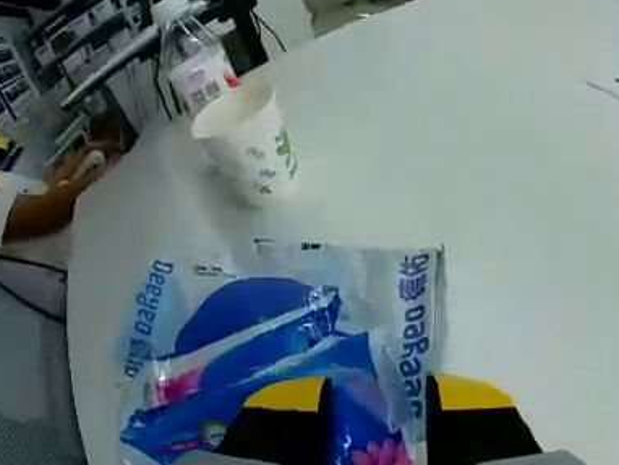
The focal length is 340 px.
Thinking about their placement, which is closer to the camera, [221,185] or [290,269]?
[290,269]

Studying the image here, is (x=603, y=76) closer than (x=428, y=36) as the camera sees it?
Yes

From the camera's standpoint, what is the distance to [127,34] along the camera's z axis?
3.34m

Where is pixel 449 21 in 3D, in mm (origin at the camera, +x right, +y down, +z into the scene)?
(211, -342, 441)

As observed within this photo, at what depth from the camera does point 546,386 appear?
119 millimetres

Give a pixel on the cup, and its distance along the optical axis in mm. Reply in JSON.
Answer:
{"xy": [251, 140], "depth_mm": 216}

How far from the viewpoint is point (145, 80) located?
4.551ft

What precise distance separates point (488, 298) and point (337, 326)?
8.0 cm

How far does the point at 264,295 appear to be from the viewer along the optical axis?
7.80 inches

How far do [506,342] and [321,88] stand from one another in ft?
1.13

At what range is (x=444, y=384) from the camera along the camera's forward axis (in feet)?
0.30

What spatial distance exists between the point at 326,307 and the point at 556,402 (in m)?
0.13

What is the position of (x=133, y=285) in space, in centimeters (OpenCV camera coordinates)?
(-15.5, 4.6, 26.8)

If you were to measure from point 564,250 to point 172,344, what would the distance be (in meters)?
0.25

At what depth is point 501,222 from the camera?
185 mm

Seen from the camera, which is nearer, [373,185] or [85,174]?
[373,185]

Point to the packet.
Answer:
[281, 349]

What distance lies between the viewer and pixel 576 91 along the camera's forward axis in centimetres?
24.0

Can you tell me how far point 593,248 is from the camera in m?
0.15
